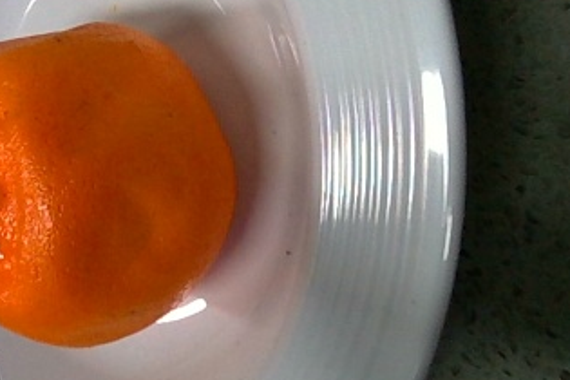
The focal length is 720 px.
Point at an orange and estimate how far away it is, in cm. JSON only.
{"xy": [78, 178], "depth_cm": 13.6}
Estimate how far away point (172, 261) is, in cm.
15.2
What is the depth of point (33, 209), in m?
0.14
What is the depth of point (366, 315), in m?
0.13
